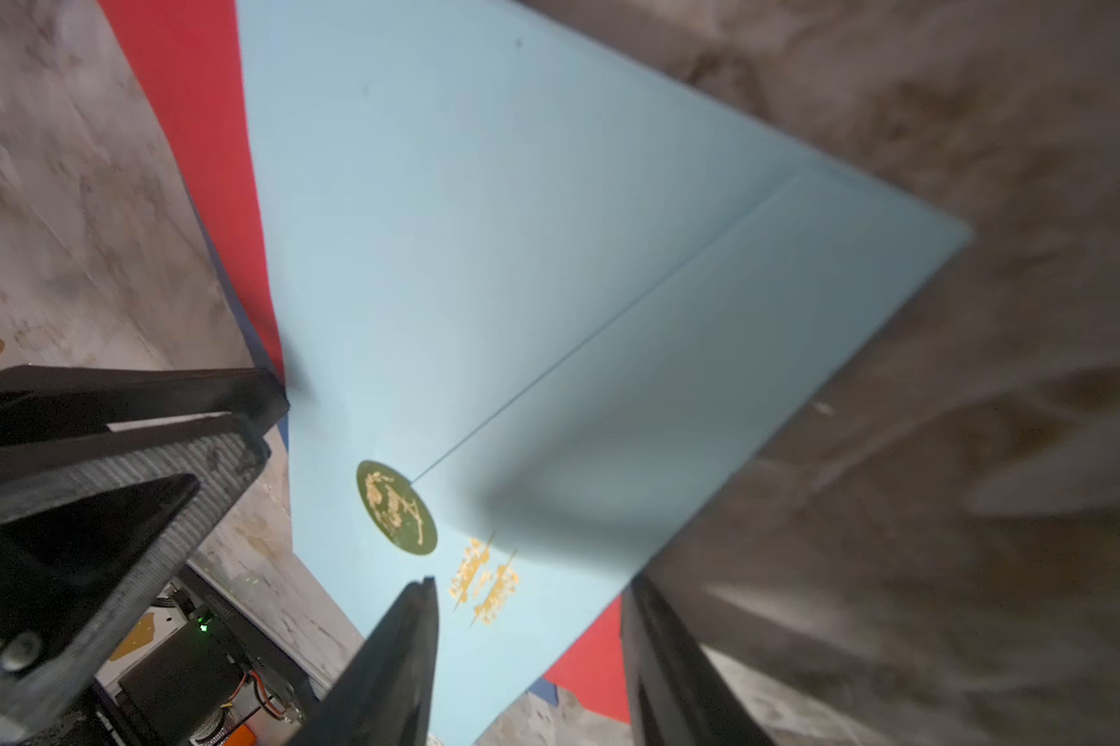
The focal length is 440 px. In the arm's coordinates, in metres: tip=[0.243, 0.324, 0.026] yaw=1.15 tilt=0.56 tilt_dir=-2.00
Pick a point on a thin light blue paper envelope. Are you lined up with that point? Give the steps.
Thin light blue paper envelope: pixel (580, 276)
Where the gripper would land: (557, 566)
Gap right in the image ≈ 0.004 m
Gap up in the image ≈ 0.067 m
Image right, in the arm's axes = (cos(yaw), sin(yaw)) = (cos(1.15), sin(1.15)) = (0.408, 0.913)
Image up, in the arm's axes = (-sin(yaw), cos(yaw)) = (-0.913, 0.408)
Move = gap right · image right + gap up · image up = 0.004 · (0.408, 0.913) + 0.067 · (-0.913, 0.408) = (-0.060, 0.031) m
Goal = tip + move = (0.243, 0.324) + (-0.060, 0.031) = (0.183, 0.355) m
Distance to move = √((-0.060)² + 0.031²) = 0.068 m
Lined up (within 0.02 m)? 0.068 ≥ 0.02, so no
